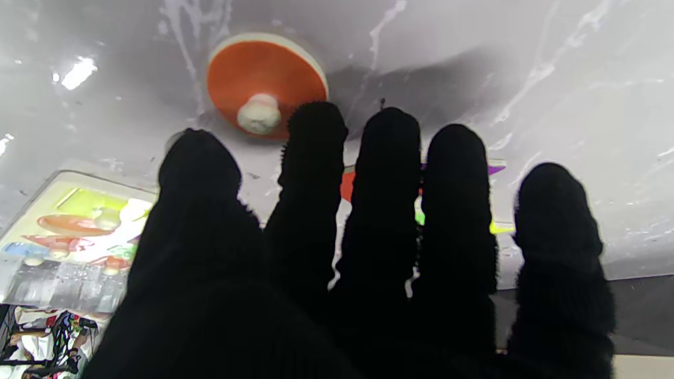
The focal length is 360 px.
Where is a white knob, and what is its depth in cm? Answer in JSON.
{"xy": [260, 113], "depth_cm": 11.1}
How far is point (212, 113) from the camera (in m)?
0.13
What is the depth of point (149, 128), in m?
0.14
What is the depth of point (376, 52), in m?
0.10
